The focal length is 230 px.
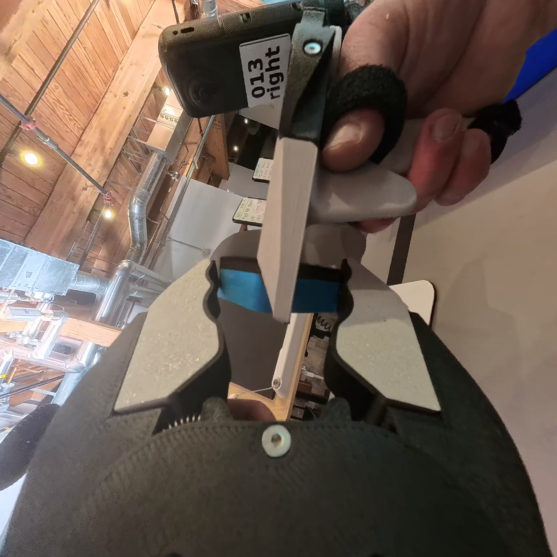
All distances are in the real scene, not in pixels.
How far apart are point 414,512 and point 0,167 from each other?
3415mm

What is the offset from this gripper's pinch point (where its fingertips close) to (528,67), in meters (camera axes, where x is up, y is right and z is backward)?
(0.224, 0.277, -0.116)

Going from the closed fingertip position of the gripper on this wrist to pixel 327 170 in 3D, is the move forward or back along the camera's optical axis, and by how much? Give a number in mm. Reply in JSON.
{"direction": "back", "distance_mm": 48}

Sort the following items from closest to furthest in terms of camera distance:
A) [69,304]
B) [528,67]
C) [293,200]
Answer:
1. [293,200]
2. [528,67]
3. [69,304]

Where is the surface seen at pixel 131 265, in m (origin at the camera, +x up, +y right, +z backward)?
(0.166, -1.799, -2.867)

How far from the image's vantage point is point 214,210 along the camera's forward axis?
477.5 cm

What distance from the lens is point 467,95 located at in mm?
124

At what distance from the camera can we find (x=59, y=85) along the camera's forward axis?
2350mm

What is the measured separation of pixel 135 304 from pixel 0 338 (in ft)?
5.38

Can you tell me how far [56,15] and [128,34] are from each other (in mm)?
1059

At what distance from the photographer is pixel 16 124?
83.52 inches

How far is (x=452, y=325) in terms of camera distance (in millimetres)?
285

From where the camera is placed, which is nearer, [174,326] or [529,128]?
[174,326]

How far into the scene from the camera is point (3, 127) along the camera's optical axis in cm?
203.0

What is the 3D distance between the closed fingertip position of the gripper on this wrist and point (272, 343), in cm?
22.4

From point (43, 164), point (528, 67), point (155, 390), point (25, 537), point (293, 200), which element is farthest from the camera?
point (43, 164)

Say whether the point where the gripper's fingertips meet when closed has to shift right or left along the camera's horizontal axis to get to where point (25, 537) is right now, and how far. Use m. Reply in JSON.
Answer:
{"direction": "left", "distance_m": 0.044}

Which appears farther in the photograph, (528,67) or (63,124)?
(63,124)

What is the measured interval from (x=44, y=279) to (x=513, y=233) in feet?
8.92

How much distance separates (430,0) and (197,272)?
0.15 meters

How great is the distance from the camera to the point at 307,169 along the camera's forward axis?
8.3 cm

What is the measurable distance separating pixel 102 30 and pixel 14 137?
162.7cm

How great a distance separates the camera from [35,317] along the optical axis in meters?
1.91

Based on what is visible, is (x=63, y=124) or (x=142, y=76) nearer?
(x=63, y=124)

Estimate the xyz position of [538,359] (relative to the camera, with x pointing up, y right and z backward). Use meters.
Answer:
(-0.067, 0.216, -0.194)

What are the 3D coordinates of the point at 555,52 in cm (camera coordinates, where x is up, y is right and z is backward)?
(23.5, 28.8, -24.3)

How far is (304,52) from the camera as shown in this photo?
0.286 ft
